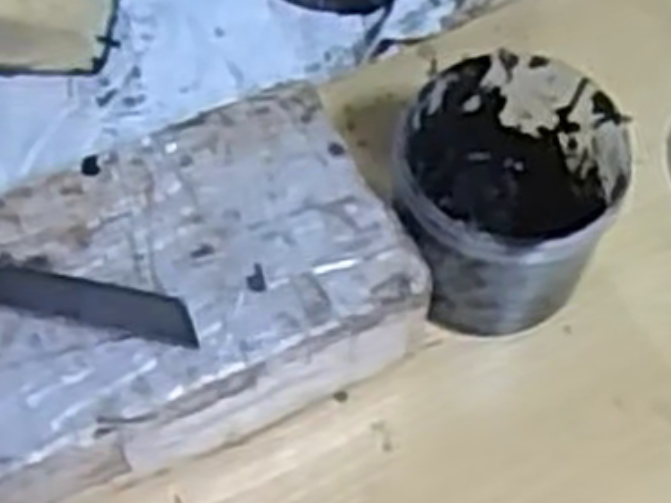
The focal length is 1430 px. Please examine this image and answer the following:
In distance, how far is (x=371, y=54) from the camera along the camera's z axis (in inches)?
24.84

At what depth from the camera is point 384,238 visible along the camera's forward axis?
50.1 centimetres

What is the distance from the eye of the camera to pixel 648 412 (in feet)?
1.777

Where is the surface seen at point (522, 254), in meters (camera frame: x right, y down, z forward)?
(0.064, 0.001, 0.497)

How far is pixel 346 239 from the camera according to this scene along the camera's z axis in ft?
1.629

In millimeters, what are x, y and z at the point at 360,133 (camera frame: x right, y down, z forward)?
(10, -48, 598)

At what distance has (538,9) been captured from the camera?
25.09 inches

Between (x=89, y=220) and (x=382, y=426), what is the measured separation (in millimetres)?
134

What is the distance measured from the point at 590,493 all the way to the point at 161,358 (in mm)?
168

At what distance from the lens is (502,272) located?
0.507 meters

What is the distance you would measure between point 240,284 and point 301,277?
21mm

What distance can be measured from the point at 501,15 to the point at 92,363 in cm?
25.9

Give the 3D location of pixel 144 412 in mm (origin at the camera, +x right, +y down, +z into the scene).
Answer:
(-63, 53, 465)

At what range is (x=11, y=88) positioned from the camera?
613 millimetres

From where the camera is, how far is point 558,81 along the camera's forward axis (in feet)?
1.741

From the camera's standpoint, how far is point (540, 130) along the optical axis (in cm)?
56.0

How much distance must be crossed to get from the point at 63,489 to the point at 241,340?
0.079 metres
